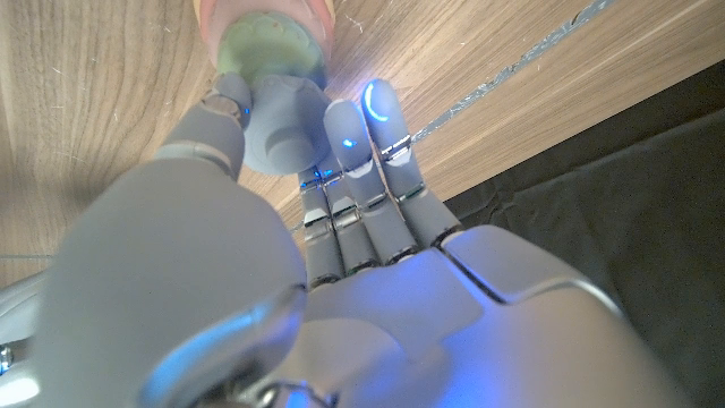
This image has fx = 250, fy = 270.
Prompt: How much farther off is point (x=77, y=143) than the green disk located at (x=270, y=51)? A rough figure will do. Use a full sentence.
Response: Taking the green disk located at (x=270, y=51) as the reference, point (x=77, y=143) is farther away by 5 inches.

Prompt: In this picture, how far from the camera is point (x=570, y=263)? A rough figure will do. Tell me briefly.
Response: The range from the camera to point (x=570, y=263) is 17 inches.

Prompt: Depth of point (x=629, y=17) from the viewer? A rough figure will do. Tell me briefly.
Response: The distance between the lens and point (x=629, y=17) is 10 inches.

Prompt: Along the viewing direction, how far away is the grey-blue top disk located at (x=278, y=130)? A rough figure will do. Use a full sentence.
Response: The distance from the camera to the grey-blue top disk located at (x=278, y=130) comes out to 5 inches.

